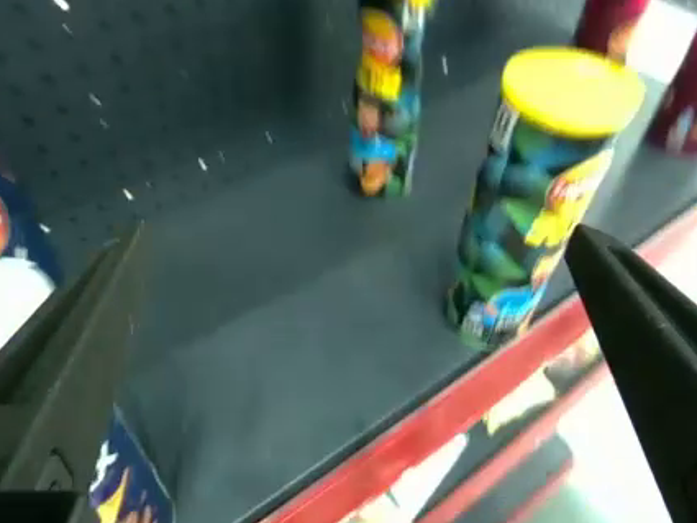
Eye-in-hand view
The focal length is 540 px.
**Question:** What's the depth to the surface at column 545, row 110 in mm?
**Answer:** 287

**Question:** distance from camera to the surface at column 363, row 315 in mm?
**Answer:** 432

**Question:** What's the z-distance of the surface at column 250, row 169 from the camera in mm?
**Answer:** 541

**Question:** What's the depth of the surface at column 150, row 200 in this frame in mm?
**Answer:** 495

